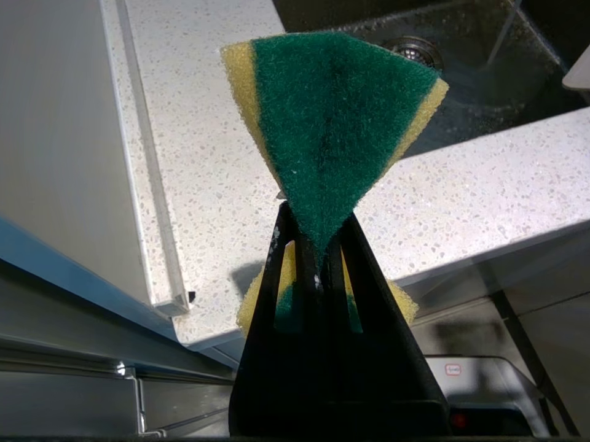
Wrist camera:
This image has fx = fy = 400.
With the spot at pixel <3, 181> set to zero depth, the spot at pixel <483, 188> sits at 8.6 in.
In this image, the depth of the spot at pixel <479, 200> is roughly 13.5 in.
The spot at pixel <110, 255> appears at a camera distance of 8.4 in.
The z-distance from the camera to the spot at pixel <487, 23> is 28.1 in.
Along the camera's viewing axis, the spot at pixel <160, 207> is 11.9 in out.
